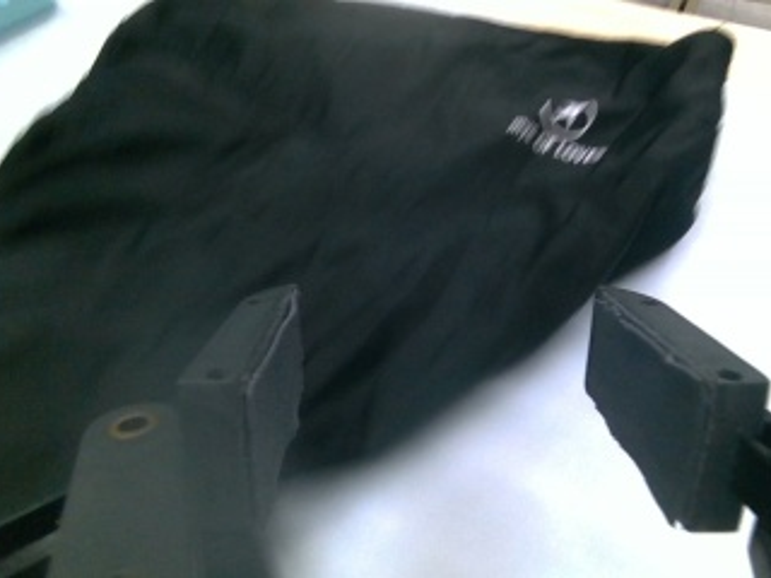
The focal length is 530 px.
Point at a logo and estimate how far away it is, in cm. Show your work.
Location: (560, 126)
Edges: (507, 131), (586, 131)
Size in the image = 586 - 507 = 79 px
Physical size ≈ 3.5 cm
Distance from the camera = focal length · physical size / size in the image = 530 · 3.5 / 79 = 23.5 cm
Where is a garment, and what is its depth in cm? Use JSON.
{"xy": [430, 164], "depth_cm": 21.7}
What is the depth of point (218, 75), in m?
0.26
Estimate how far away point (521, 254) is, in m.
0.18
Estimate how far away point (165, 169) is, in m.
0.22
